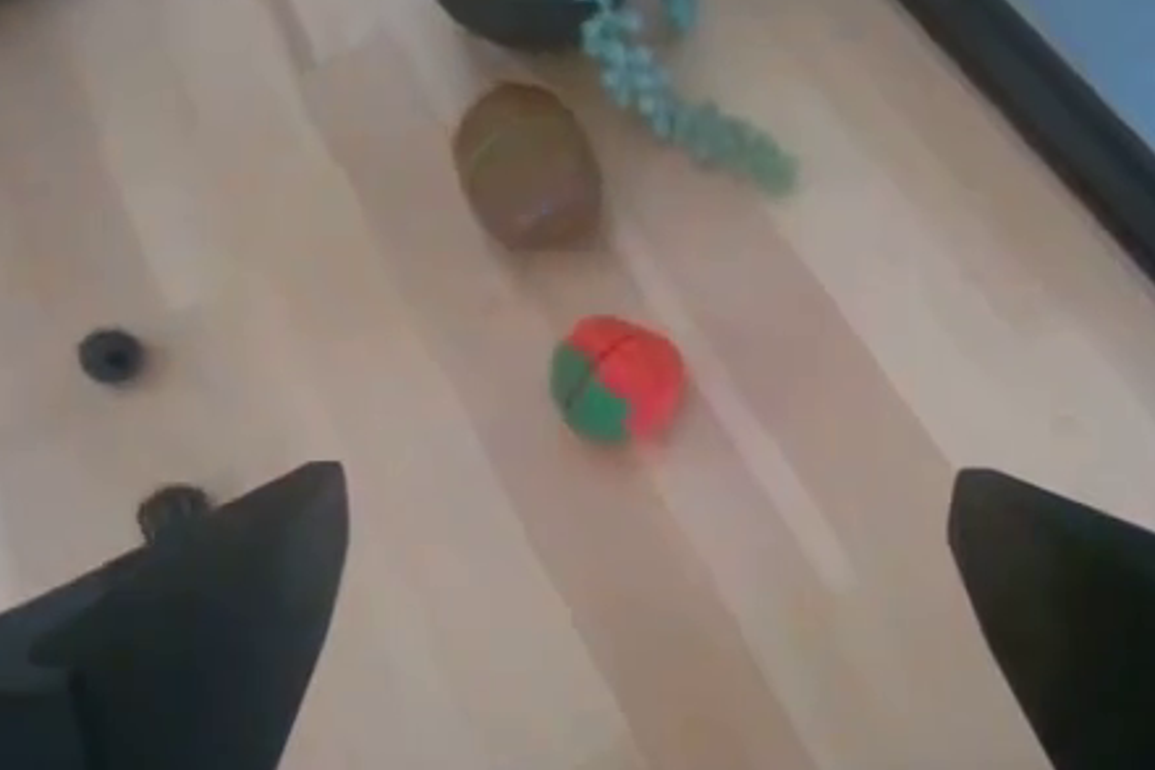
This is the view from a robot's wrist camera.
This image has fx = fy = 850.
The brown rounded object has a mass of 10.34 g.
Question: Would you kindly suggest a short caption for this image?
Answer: Gripper above small objects on wood

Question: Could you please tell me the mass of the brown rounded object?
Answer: The brown rounded object has a mass of 10.34 g.

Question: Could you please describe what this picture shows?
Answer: A wooden surface seen between two dark gripper fingers holds a red and green rounded object, a brown rounded object, a beaded-looking teal strand and a few small dark items.

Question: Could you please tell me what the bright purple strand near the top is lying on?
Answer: It's teal, not purple, on a wooden surface.

